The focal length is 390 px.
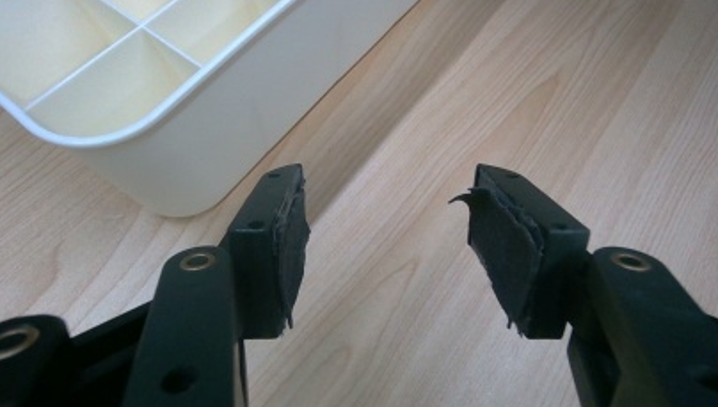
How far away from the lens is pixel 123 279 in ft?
0.559

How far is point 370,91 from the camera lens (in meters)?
0.217

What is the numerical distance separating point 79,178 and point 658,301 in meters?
0.227

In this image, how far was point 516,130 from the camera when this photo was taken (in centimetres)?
20.9

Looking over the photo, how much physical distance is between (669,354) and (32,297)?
0.216 m

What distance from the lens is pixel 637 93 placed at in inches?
8.76

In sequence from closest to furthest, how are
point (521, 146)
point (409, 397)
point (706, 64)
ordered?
point (409, 397) → point (521, 146) → point (706, 64)

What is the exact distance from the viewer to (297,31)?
15.0 cm

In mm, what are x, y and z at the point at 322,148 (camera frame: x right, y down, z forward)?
(-19, -29, 201)

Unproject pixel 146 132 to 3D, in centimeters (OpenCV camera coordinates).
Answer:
(-6.3, -2.1, 11.4)

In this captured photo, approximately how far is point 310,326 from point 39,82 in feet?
0.621

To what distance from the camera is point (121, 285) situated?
169 millimetres

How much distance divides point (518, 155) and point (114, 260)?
20.3 cm

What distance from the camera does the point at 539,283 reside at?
0.253 ft

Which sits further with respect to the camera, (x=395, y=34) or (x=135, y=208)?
(x=395, y=34)

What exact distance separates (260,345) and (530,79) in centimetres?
20.4

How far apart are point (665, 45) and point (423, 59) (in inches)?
6.12

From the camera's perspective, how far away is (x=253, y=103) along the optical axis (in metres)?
0.156

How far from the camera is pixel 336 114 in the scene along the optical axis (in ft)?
0.687

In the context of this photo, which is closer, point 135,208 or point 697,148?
point 135,208

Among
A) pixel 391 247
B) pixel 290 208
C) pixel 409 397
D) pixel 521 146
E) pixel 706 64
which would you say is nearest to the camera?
pixel 290 208

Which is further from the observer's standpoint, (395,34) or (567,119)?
(395,34)

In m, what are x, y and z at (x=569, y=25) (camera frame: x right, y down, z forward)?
(0.135, -0.114, 0.243)
